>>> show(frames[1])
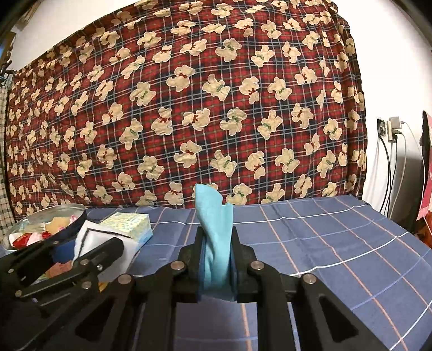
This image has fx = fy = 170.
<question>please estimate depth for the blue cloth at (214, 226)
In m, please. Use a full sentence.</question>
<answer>The blue cloth at (214, 226) sits 0.098 m from the camera.</answer>
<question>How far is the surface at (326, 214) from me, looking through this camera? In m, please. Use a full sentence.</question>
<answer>The z-distance from the camera to the surface at (326, 214) is 0.379 m.</answer>
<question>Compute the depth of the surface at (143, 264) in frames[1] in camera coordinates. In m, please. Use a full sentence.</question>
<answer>Seen from the camera, the surface at (143, 264) in frames[1] lies at a depth of 0.244 m.</answer>
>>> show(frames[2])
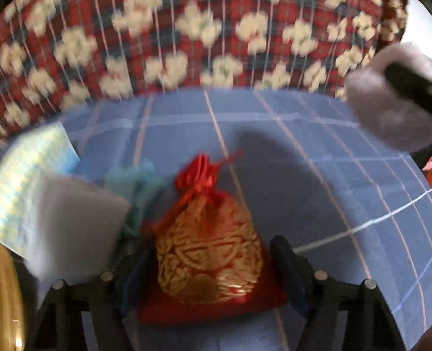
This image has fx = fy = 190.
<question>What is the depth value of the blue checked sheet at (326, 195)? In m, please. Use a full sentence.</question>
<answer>Seen from the camera, the blue checked sheet at (326, 195) lies at a depth of 0.161 m.</answer>
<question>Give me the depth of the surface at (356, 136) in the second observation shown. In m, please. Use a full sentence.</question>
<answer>By my estimate, the surface at (356, 136) in the second observation shown is 0.254 m from the camera.</answer>
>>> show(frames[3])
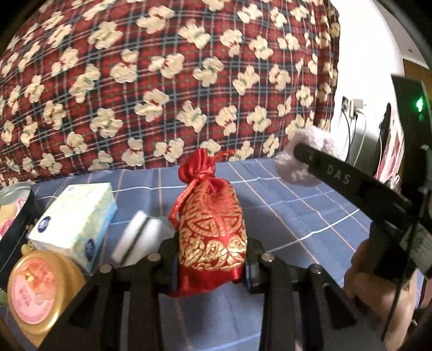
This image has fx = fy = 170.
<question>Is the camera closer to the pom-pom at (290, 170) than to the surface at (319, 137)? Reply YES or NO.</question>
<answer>NO</answer>
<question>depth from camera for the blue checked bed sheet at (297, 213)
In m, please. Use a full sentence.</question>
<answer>The blue checked bed sheet at (297, 213) has a depth from the camera of 0.269 m.</answer>
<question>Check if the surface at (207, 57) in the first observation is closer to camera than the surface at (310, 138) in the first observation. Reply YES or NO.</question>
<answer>YES</answer>
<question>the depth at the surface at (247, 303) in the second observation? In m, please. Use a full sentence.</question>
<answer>The surface at (247, 303) in the second observation is at a depth of 0.074 m.</answer>
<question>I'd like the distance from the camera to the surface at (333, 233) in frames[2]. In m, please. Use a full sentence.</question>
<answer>By my estimate, the surface at (333, 233) in frames[2] is 0.133 m from the camera.</answer>
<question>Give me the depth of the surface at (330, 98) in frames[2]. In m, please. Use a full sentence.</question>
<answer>The scene depth at the surface at (330, 98) in frames[2] is 0.354 m.</answer>
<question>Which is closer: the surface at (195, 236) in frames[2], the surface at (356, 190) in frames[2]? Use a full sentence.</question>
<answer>Measured from the camera, the closer of the surface at (195, 236) in frames[2] and the surface at (356, 190) in frames[2] is the surface at (195, 236) in frames[2].</answer>
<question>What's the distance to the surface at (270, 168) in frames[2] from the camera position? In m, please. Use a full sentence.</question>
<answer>The distance from the camera to the surface at (270, 168) in frames[2] comes out to 0.181 m.</answer>
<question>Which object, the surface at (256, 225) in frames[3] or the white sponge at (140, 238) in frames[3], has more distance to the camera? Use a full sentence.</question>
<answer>Comparing the white sponge at (140, 238) in frames[3] and the surface at (256, 225) in frames[3], the more distant object is the surface at (256, 225) in frames[3].</answer>
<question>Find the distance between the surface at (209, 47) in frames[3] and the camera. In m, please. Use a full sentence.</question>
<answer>The camera is separated from the surface at (209, 47) in frames[3] by 0.280 m.</answer>
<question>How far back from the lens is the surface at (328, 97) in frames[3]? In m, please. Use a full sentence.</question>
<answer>Along the camera's viewing axis, the surface at (328, 97) in frames[3] is 0.408 m out.</answer>
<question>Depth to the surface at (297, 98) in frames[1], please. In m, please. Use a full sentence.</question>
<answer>The distance from the camera to the surface at (297, 98) in frames[1] is 0.432 m.</answer>
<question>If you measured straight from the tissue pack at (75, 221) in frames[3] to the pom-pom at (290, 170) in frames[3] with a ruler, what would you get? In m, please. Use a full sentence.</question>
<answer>distance from the tissue pack at (75, 221) in frames[3] to the pom-pom at (290, 170) in frames[3] is roughly 0.254 m</answer>
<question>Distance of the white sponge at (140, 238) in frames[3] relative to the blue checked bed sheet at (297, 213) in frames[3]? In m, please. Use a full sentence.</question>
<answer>The estimated distance from the white sponge at (140, 238) in frames[3] to the blue checked bed sheet at (297, 213) in frames[3] is 0.260 m.</answer>
